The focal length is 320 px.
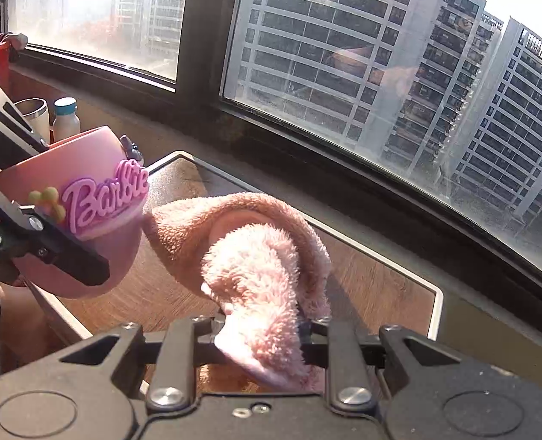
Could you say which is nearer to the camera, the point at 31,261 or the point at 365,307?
the point at 31,261

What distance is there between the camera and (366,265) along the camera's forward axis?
13.99 inches

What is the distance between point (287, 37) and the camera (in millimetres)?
422

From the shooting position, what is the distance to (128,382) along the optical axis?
0.218 feet

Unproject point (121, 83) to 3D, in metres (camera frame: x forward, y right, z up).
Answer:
(0.541, -0.294, 0.274)

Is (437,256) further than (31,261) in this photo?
Yes

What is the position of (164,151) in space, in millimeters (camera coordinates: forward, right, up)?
(516, -181, 118)

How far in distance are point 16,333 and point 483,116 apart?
2.126 ft

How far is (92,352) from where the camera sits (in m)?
0.070

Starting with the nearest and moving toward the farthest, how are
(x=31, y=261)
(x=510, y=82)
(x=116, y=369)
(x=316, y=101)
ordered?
(x=116, y=369) < (x=31, y=261) < (x=510, y=82) < (x=316, y=101)

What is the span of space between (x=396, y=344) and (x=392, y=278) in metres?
0.290

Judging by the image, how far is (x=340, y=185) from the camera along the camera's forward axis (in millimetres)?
442

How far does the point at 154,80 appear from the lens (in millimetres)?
525

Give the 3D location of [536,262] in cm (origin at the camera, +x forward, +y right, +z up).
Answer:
(37.8, 43.0, -6.4)

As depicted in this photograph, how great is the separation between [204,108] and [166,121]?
0.089 meters

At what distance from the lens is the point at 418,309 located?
12.75 inches

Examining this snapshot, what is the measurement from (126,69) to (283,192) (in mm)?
420

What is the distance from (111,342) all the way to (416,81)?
448 mm

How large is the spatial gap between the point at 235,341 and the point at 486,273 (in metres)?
0.430

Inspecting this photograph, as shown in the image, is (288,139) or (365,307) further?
(288,139)

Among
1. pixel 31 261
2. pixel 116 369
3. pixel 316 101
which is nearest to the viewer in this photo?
pixel 116 369

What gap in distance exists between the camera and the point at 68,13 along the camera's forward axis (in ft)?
1.815

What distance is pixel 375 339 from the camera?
8.9 cm
